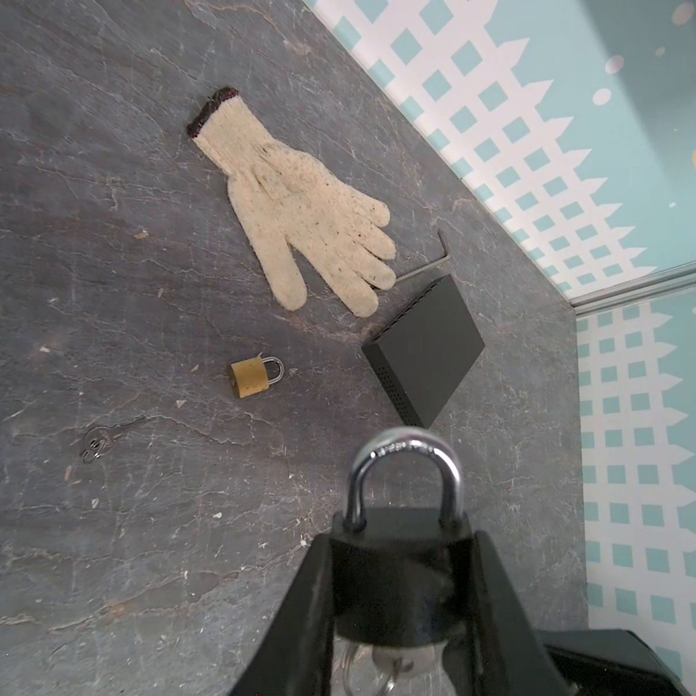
Someone says the silver shackle near x=416, y=441 is farther from the camera than the brass padlock near x=250, y=378. Are they right? -> no
Which side of the silver shackle near x=416, y=441 is the midpoint between the brass padlock near x=250, y=378 and the silver shackle near x=416, y=441, right or left? -> left
On a mirror-reversed display of this view, which side of the silver shackle near x=416, y=441 would the brass padlock near x=250, y=378 show up on, right or left? -> right
